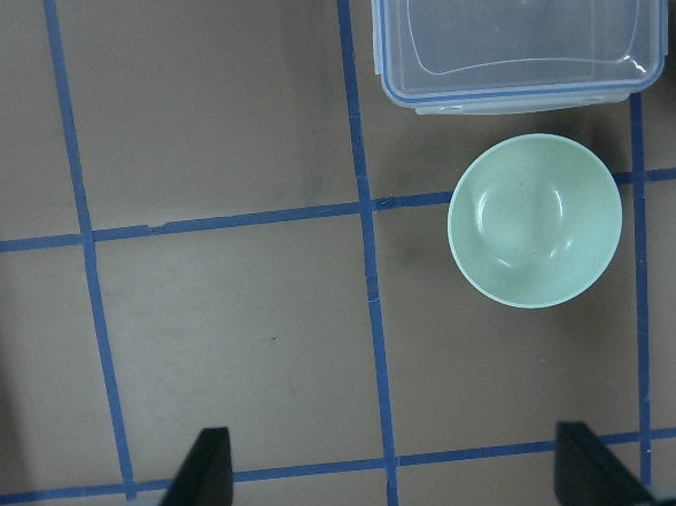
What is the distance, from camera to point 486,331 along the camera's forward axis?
477 millimetres

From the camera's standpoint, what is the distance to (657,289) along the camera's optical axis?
18.36 inches

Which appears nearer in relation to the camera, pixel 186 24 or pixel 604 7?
pixel 604 7

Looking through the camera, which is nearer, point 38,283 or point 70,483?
point 38,283

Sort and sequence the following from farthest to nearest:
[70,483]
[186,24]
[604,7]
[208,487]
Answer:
[70,483], [186,24], [604,7], [208,487]

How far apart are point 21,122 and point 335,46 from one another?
0.276 meters

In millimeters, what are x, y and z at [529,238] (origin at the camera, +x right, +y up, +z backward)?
(167, 13, -456)

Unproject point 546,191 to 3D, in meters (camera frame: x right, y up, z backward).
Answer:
(0.179, 0.053, -0.447)

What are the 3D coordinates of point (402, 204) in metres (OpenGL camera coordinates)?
(0.056, 0.042, -0.461)

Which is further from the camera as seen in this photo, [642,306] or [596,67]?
[642,306]

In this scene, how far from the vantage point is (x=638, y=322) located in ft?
1.548

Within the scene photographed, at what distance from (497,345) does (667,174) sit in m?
0.210

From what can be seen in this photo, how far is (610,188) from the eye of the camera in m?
0.399

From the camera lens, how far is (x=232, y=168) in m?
0.460

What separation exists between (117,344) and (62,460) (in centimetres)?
12.8

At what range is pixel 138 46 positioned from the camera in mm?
446

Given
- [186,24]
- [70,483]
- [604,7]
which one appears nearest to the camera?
[604,7]

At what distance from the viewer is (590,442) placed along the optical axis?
0.131m

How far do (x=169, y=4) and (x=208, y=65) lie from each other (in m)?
0.059

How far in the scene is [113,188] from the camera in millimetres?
465

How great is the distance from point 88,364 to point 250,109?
0.896ft

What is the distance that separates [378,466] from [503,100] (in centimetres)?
34.4

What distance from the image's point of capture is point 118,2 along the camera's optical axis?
0.441 m
